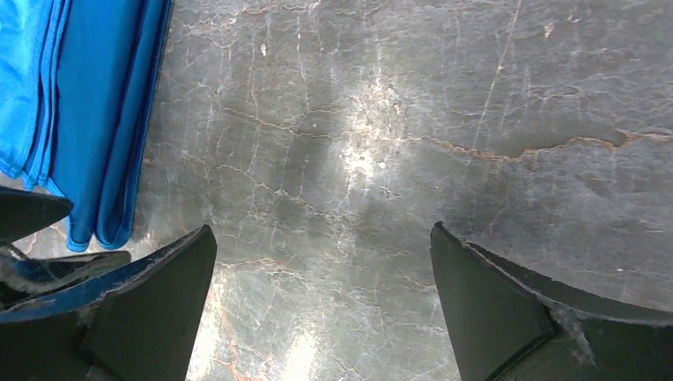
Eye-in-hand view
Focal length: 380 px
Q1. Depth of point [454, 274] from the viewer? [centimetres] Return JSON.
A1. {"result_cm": 12.3}

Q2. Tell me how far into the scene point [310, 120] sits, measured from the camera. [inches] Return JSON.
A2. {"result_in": 6.9}

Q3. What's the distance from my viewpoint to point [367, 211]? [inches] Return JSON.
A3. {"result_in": 6.7}

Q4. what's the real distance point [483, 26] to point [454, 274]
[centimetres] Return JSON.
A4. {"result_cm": 8.8}

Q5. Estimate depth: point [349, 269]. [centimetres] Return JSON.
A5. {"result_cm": 17.9}

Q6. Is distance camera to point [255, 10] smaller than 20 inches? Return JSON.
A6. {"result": true}

